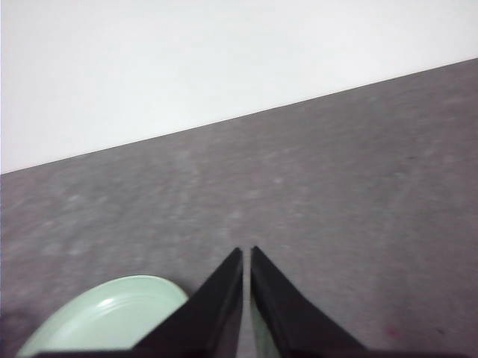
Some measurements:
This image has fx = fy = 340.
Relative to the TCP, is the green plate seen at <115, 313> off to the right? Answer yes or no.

No.

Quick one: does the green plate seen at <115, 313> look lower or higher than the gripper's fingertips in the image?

The green plate seen at <115, 313> is lower in the image.

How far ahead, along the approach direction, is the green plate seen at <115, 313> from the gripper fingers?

Close to 20.0 cm.

